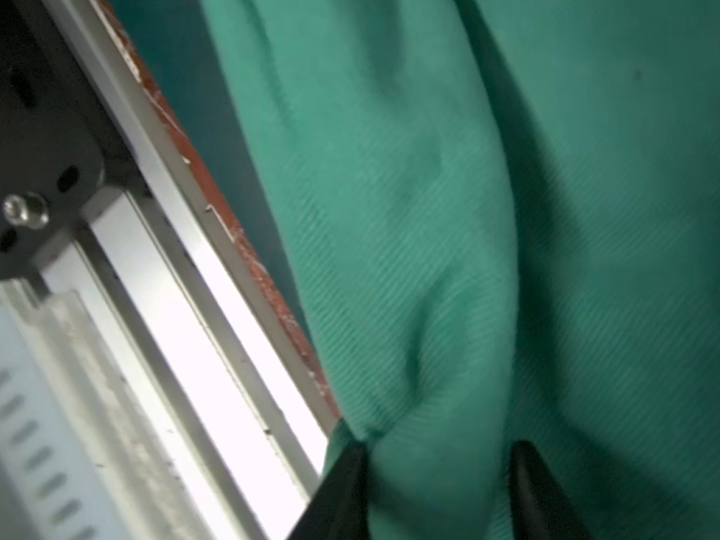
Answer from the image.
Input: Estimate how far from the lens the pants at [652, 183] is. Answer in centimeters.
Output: The depth is 8 centimeters.
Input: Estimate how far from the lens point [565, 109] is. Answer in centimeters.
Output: The depth is 9 centimeters.
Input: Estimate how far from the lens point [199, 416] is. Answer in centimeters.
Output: The depth is 16 centimeters.
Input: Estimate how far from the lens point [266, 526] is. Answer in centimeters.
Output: The depth is 15 centimeters.
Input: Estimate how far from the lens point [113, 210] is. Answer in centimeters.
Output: The depth is 16 centimeters.
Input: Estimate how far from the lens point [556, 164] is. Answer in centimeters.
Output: The depth is 9 centimeters.
